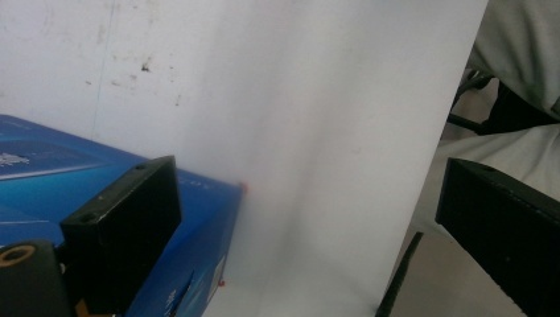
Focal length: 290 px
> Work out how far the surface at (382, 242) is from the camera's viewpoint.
245 millimetres
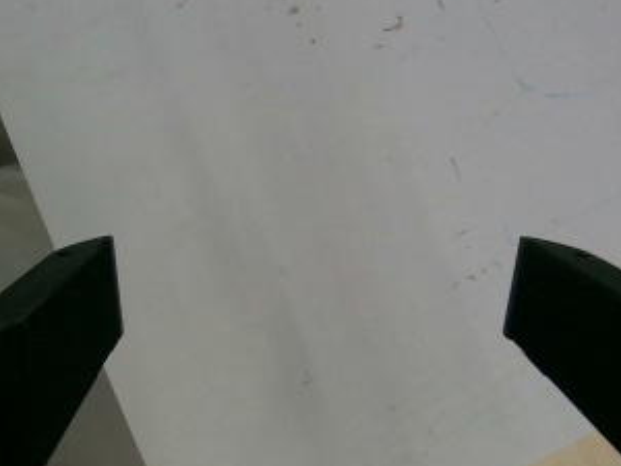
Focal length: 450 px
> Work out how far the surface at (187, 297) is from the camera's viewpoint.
251 millimetres
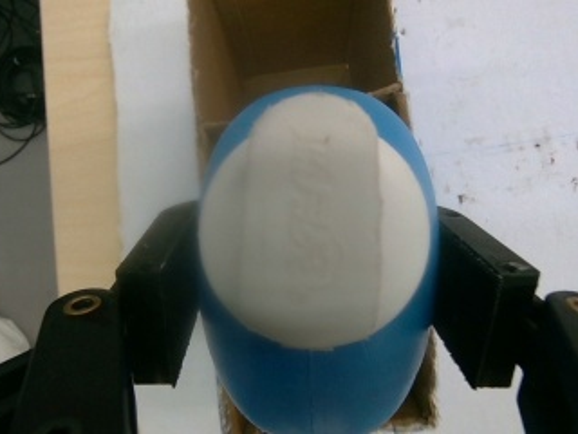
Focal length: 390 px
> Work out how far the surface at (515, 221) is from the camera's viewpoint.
331 millimetres
